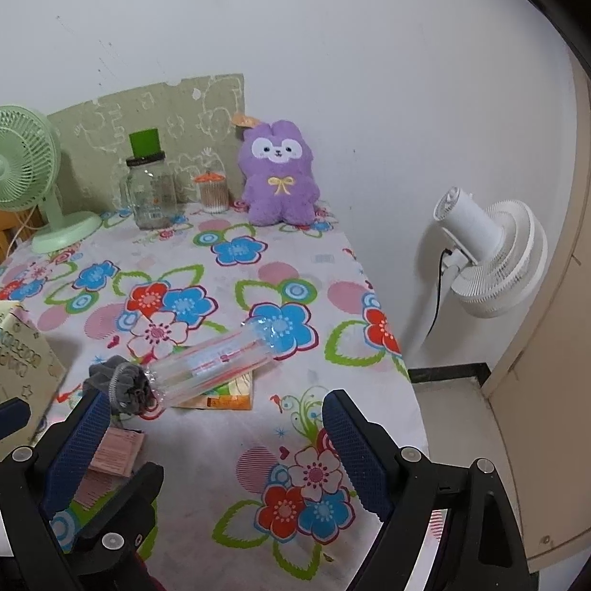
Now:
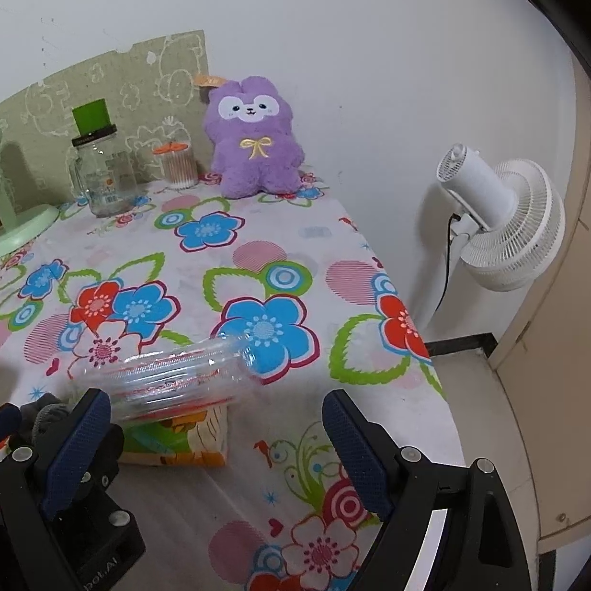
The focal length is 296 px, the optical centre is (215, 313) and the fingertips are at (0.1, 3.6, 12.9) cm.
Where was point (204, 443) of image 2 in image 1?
[240, 389]
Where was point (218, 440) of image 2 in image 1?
[248, 387]
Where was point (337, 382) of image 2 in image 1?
[330, 364]
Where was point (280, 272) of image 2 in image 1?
[294, 287]
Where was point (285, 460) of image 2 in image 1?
[291, 408]
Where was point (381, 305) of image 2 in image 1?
[367, 315]
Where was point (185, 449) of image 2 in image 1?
[226, 393]
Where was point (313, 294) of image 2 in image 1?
[317, 304]
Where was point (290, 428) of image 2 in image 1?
[295, 388]
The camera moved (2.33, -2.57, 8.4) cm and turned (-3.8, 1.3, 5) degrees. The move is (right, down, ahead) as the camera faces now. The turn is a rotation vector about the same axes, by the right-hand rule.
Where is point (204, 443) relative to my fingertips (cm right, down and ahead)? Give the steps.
Match in image 1: (240, 389)
Lens distortion: too large to triangulate
Estimated depth ≈ 14.1 cm
Right of the camera ≈ -0.6 cm
Down from the camera ≈ 6.7 cm
From the fingertips = (right, down, depth) - fingertips = (-0.6, 6.7, 14.1) - (0.1, 3.6, 12.9) = (-0.7, 3.1, 1.2) cm
Between the fingers? no
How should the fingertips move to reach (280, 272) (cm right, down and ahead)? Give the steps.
Match in image 1: (294, 287)
Lens distortion: too large to triangulate
Estimated depth ≈ 26.5 cm
Right of the camera ≈ 6.0 cm
Down from the camera ≈ -3.7 cm
From the fingertips = (right, down, depth) - fingertips = (6.0, -3.7, 26.5) - (0.1, 3.6, 12.9) = (5.9, -7.3, 13.6) cm
Between the fingers? no
